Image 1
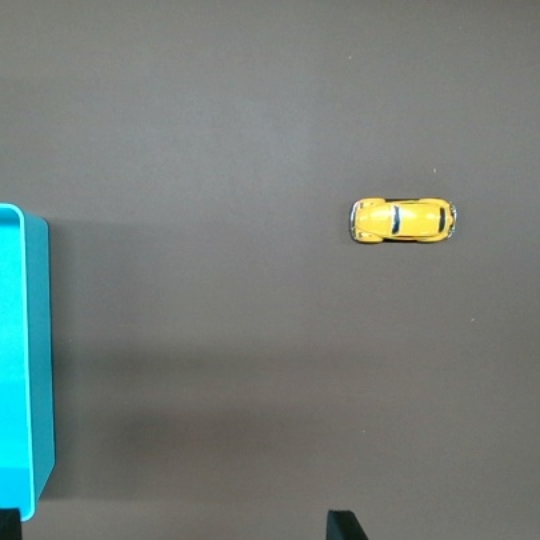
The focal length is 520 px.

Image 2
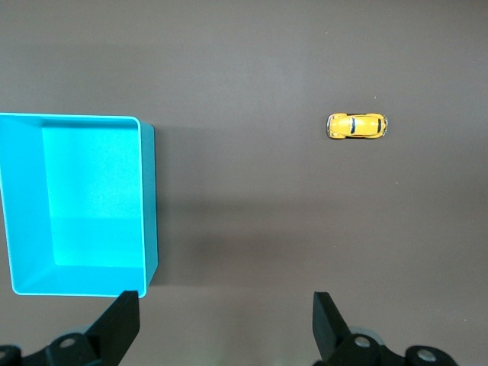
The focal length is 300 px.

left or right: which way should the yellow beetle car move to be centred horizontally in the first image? left
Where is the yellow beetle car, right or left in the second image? right
